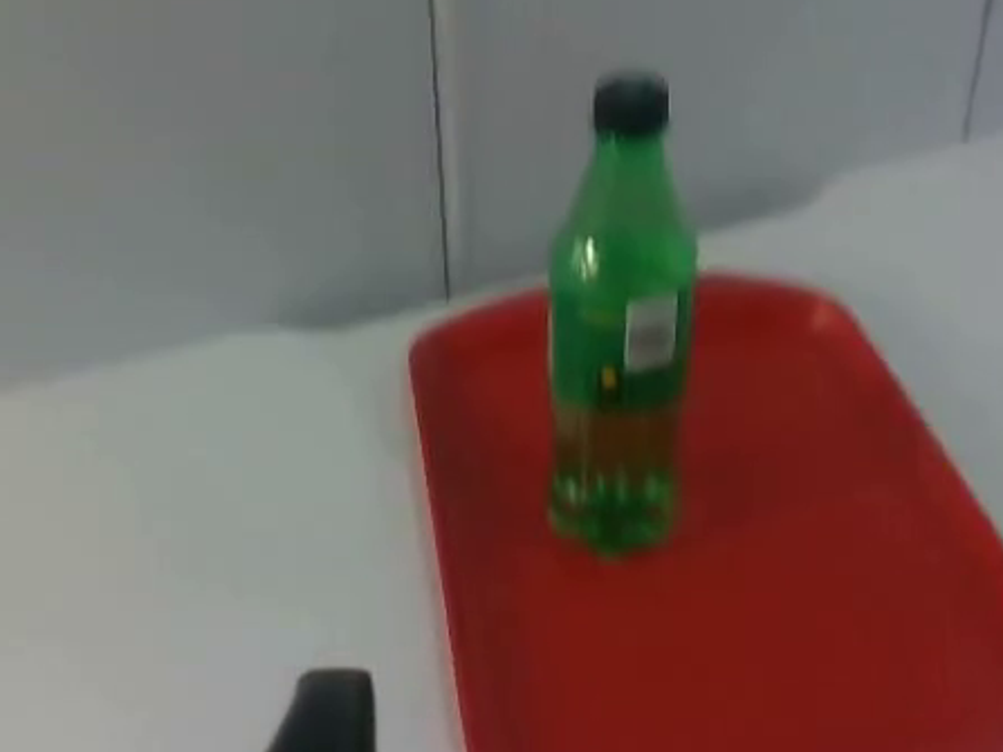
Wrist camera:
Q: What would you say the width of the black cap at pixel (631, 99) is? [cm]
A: 2.9 cm
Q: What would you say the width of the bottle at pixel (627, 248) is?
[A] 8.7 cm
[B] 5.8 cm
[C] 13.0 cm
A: B
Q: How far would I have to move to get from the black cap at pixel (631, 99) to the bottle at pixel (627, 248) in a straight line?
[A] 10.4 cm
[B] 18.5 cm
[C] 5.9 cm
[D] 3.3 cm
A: C
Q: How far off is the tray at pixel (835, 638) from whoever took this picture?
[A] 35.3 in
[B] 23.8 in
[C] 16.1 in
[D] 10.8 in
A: B
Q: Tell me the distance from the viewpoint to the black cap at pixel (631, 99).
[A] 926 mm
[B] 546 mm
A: B
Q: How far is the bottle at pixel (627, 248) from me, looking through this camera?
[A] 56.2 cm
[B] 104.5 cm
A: A
